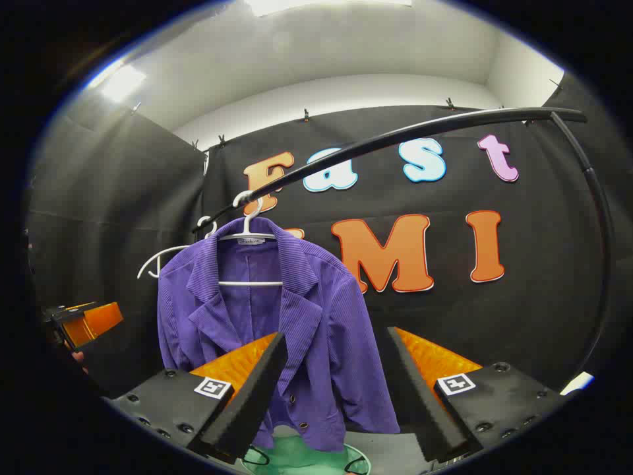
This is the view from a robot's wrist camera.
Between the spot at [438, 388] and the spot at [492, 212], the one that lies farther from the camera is the spot at [492, 212].
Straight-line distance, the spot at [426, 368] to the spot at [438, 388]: 23 mm.
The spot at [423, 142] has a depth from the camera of 810 mm.
